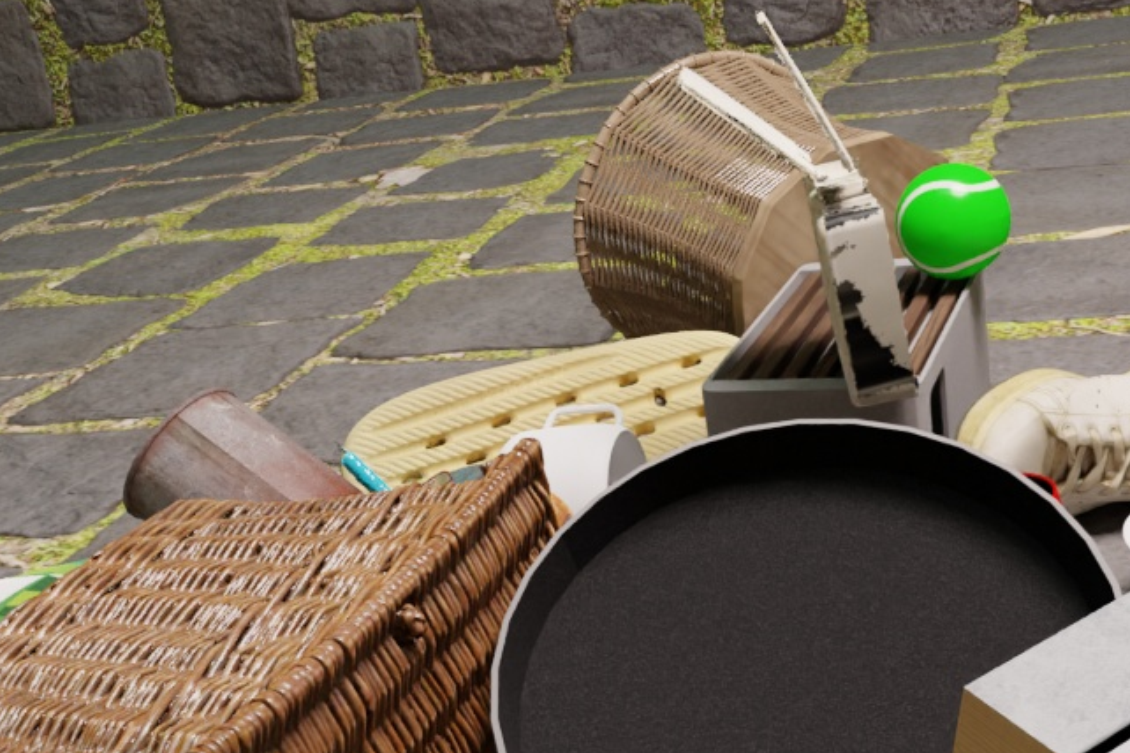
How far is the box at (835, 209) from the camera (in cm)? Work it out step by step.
Opposite edges: (688, 67), (872, 405)
Physical size ≈ 18.6 cm
Size in the image = √((872 - 688)² + (405 - 67)²) = 385 px
Focal length ≈ 1620 px
Depth = focal length · physical size / size in the image = 1620 · 18.6 / 385 = 78.3 cm
